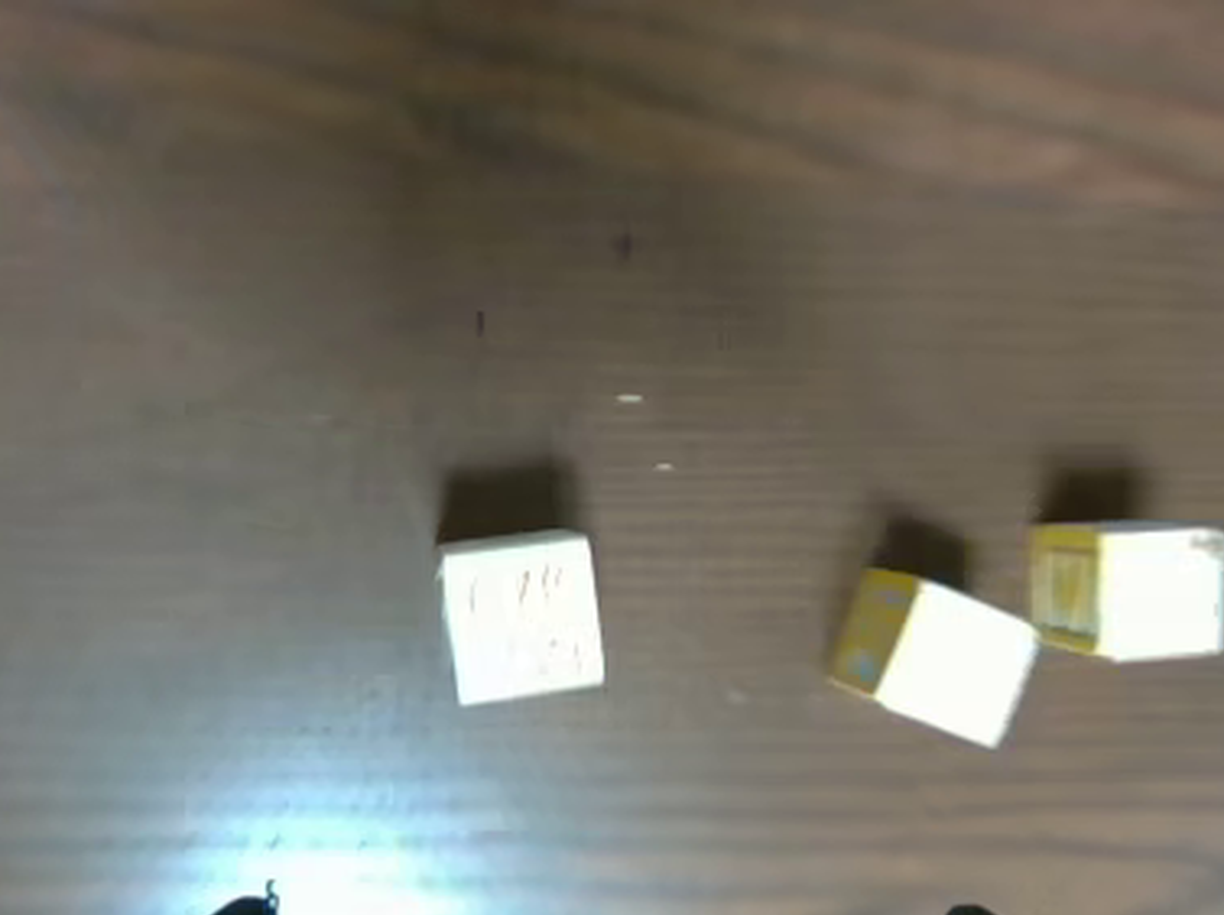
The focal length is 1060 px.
With the gripper opened to 1.8 centimeters, will the block at 936,650 fit between the fingers? (Y/N) N.
how far the block at 936,650 from the yellow cube at 1131,579
A rough figure will do. About 5 centimeters.
Along its longest axis, how long is the block at 936,650? A rough figure will do. About 4 centimeters.
Report the depth value at the block at 936,650. A rough figure will do. About 23 centimeters.
